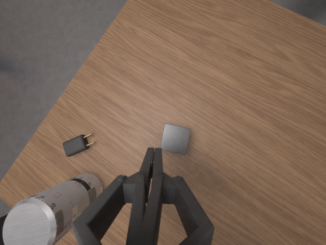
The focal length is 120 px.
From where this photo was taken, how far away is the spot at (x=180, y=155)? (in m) 0.251 metres
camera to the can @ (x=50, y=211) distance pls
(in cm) 15.3 centimetres
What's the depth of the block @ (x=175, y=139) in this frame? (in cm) 20.9 centimetres
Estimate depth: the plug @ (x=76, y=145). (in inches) 9.9 inches
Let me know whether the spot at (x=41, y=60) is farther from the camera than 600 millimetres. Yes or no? yes
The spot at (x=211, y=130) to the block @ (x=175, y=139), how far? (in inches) 3.6 inches
